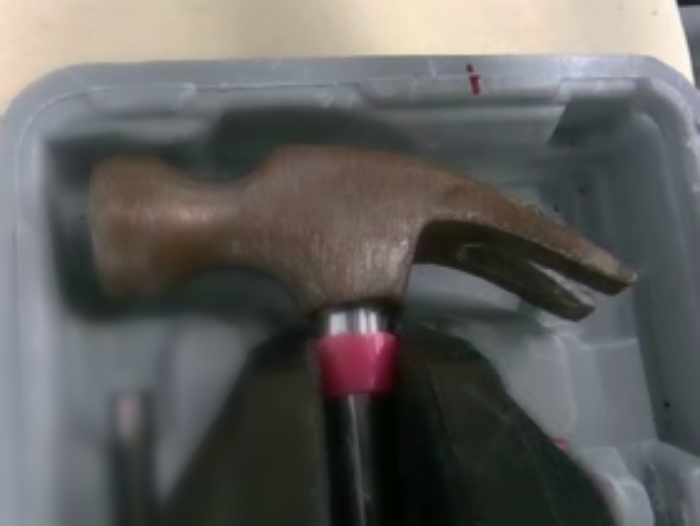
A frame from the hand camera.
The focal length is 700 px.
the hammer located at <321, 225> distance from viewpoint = 9.5 cm
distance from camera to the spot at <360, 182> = 9.7 cm
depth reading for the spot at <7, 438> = 9.3 cm
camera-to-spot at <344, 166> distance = 9.8 cm
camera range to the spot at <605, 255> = 10.0 cm
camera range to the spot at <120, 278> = 9.2 cm
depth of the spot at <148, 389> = 10.4 cm
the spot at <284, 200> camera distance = 9.5 cm
